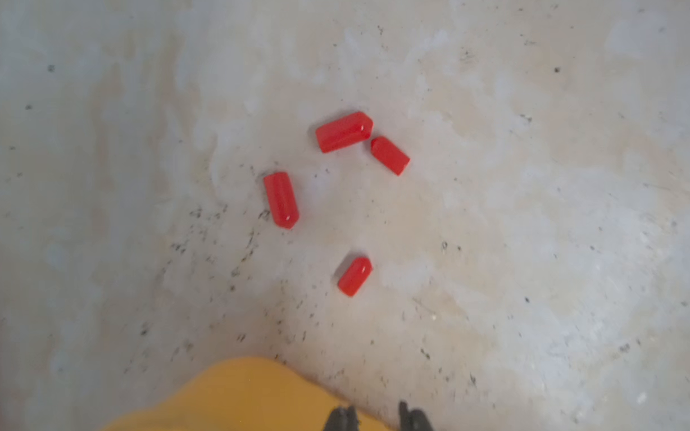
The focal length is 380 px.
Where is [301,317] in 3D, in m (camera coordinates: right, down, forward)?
(-0.019, 0.043, 0.174)

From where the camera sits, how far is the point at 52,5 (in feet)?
0.57

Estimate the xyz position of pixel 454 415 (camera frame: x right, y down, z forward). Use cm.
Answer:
(4.9, 8.2, 16.8)

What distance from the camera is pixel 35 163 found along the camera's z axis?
0.619ft

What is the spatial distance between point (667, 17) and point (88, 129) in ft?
0.81

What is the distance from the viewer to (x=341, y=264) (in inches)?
6.58

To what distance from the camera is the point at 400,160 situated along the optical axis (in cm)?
15.1

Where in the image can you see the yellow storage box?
[232,408]

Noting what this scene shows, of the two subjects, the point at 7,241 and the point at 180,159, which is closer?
the point at 180,159

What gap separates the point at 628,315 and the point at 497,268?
54 millimetres

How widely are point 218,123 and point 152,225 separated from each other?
0.06m

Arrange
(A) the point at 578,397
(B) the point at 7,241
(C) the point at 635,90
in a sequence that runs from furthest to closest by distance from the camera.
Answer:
(B) the point at 7,241 > (A) the point at 578,397 > (C) the point at 635,90

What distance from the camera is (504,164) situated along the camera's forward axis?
0.15 metres

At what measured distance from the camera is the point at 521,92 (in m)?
0.14

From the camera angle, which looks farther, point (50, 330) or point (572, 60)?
point (50, 330)

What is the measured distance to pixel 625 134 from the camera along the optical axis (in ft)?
0.45

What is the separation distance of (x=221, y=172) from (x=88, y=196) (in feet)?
0.23

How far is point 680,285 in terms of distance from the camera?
0.14 metres
